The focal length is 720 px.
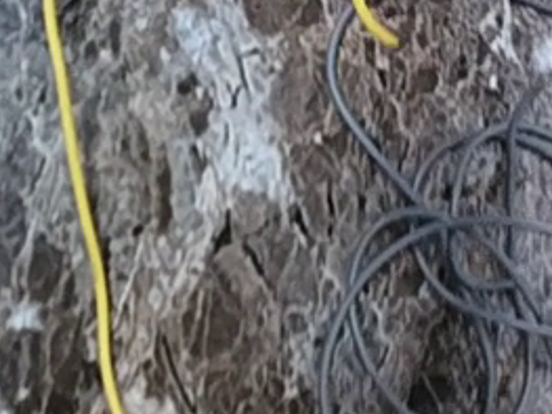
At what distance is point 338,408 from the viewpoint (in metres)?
0.138

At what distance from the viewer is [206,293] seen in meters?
0.132

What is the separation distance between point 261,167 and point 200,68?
0.071ft

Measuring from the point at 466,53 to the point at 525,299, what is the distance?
0.172ft

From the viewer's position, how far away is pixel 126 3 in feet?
0.423

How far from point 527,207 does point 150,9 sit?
8.8 cm

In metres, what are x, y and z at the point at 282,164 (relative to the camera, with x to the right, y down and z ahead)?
(0.001, -0.008, 0.136)

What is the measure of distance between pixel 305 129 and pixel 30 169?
52 millimetres

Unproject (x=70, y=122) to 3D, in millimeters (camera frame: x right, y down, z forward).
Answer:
(-37, -15, 125)

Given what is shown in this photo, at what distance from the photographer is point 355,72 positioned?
0.140m

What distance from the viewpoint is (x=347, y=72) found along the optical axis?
0.456 ft

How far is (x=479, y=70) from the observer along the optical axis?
14.6cm

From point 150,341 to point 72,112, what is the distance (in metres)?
0.044

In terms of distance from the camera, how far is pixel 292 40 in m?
0.137

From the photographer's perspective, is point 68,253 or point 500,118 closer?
point 68,253

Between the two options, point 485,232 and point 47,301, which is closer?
point 47,301

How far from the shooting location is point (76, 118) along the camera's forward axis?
0.126 metres

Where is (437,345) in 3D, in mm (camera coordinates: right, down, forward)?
(33, 28, 143)

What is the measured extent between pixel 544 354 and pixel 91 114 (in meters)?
0.107

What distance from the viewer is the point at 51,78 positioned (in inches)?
4.94
